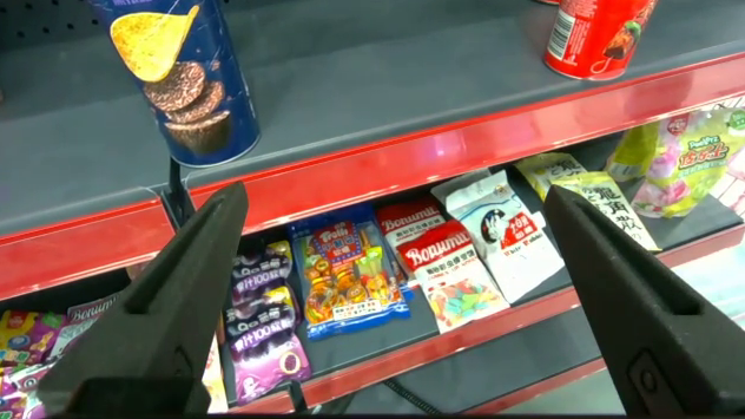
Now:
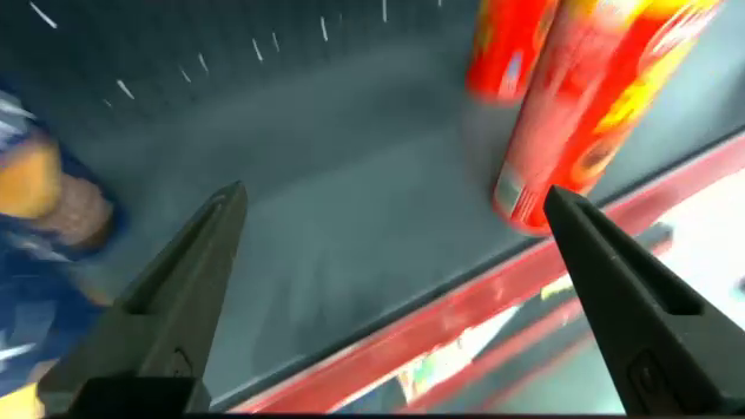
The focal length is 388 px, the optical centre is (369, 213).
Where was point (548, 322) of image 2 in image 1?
hidden
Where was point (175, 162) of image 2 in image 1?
[272, 28]
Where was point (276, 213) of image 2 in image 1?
[353, 58]
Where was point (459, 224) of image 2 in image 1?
[513, 71]
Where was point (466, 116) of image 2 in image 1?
[528, 13]
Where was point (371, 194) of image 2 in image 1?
[437, 52]
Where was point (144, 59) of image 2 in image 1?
out of view
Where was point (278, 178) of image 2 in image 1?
[357, 40]
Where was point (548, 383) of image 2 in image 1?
[590, 390]
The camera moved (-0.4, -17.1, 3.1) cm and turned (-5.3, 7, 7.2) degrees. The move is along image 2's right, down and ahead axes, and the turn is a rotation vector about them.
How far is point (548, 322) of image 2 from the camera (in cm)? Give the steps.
Match in image 1: hidden, so can't triangulate
Depth by eye ≈ 69.1 cm
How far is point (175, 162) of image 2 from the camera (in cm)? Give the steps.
Match in image 1: (272, 28)
Lens distortion: small
Corrected for the turn = (272, 28) rotated by (5.3, -7, -7.2) degrees = (186, -9)
Parallax in y = -9 - 162 = -171 px
Pixels from centre = -9 - 213 = -222 px
Depth = (focal length × move down - pixels from centre × move ahead) / parallax = (388 × (-17.1) - (-222) × 3.1) / (-171) = (-6634.8 - (-688.2)) / (-171) = -5946.6 / (-171) = 34.8 cm
